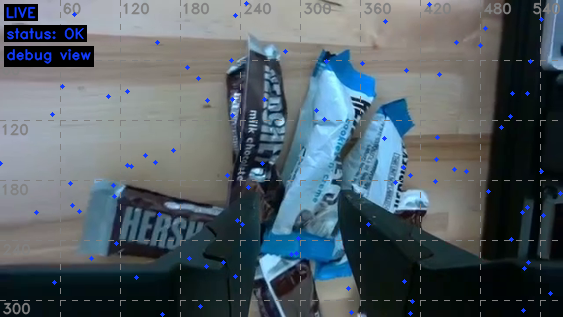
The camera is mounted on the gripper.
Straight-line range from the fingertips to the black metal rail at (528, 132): 0.12 meters.
